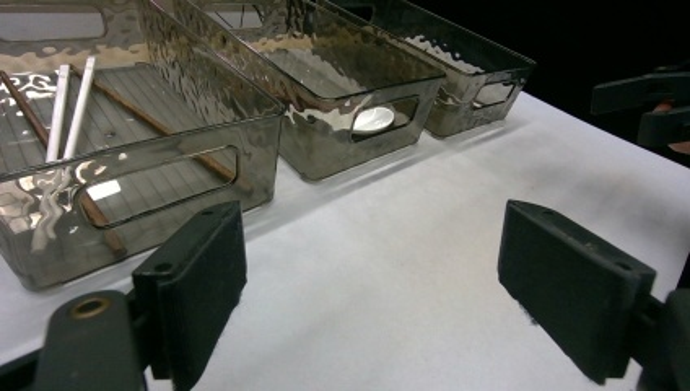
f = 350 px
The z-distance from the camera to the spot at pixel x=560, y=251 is 8 cm.
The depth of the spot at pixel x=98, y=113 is 30 cm.
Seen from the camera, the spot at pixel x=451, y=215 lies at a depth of 30 cm.
